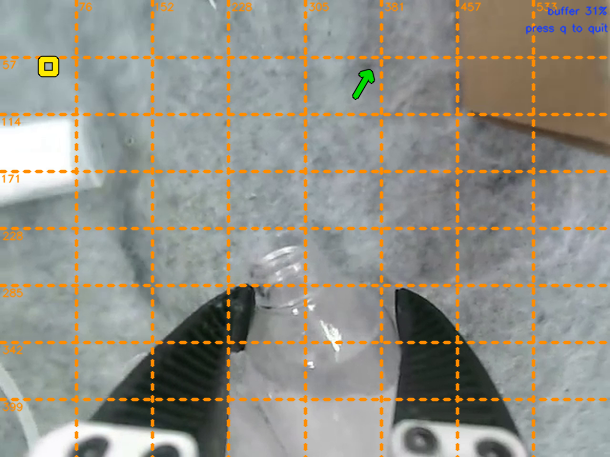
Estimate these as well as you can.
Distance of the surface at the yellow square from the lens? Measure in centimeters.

about 10.9 centimetres

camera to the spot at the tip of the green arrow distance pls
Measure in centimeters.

about 12.3 centimetres

